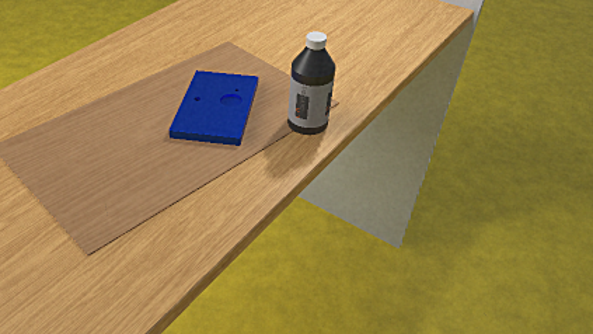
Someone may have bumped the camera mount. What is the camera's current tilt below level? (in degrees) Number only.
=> 42
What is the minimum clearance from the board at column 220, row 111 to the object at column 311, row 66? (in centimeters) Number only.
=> 6.7
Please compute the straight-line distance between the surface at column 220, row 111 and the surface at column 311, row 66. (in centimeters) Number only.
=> 17.9
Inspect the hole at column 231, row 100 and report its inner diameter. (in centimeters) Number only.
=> 3.9
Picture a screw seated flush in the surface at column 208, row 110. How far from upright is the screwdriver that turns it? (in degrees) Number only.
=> 0
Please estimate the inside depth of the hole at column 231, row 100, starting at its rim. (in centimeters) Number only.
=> 0.7
